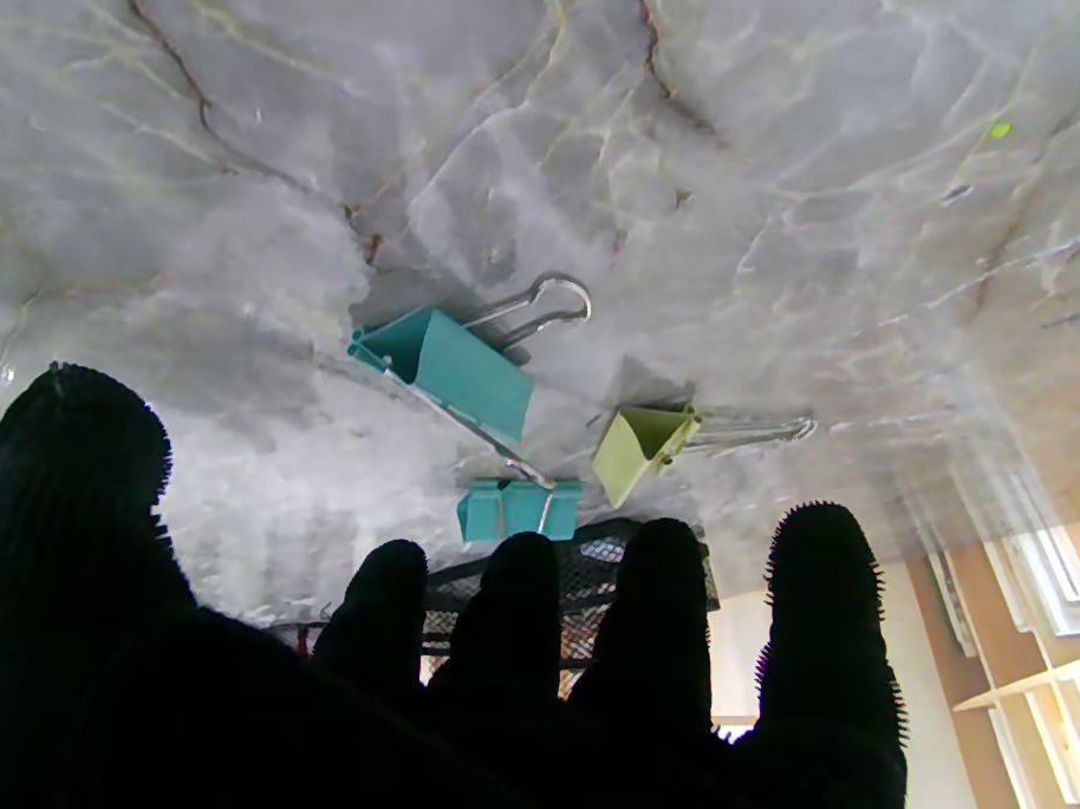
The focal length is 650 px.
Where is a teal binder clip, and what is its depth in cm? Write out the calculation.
Pixel: (509, 509)
Edge pixels: (457, 510), (577, 510)
Apparent span = 577 - 457 = 120 px
True span ≈ 5.4 cm
Distance = focal length * true span / apparent span = 650 * 5.4 / 120 = 29.3 cm
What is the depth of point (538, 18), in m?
0.100
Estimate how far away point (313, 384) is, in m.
0.193
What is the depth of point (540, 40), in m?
0.103
